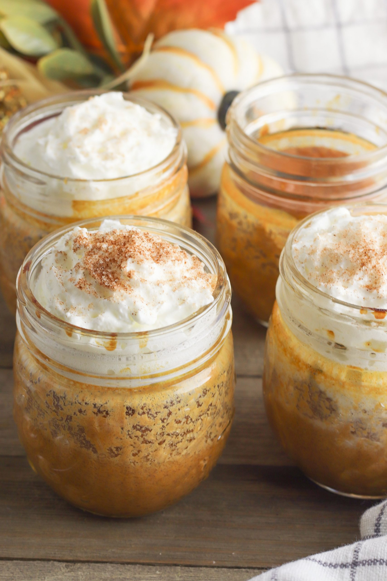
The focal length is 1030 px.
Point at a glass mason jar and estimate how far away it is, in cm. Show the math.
Location: (125, 393)
Edges: (97, 511), (164, 221)
Size in the image = sqrt((164 - 97)**2 + (511 - 221)**2) = 298 px
Real size ~ 10.6 cm
Distance from the camera = focal length * real size / size in the image = 1030 * 10.6 / 298 = 36.6 cm
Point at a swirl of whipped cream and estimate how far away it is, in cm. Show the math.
Location: (121, 280)
Edges: (38, 275), (214, 286)
Size in the image = sqrt((214 - 38)**2 + (286 - 275)**2) = 176 px
Real size ~ 6.2 cm
Distance from the camera = focal length * real size / size in the image = 1030 * 6.2 / 176 = 36.3 cm
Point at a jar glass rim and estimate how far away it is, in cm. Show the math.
Location: (140, 223)
Edges: (16, 284), (223, 268)
Size in the image = sqrt((223 - 16)**2 + (284 - 268)**2) = 208 px
Real size ~ 7.6 cm
Distance from the camera = focal length * real size / size in the image = 1030 * 7.6 / 208 = 37.6 cm
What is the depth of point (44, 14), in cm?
59.9
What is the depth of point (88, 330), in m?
0.342
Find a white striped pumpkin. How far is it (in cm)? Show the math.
Location: (200, 91)
Edges: (198, 196), (201, 31)
Size in the image = sqrt((201 - 198)**2 + (196 - 31)**2) = 165 px
Real size ~ 8.9 cm
Distance from the camera = focal length * real size / size in the image = 1030 * 8.9 / 165 = 55.6 cm
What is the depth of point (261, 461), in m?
0.421
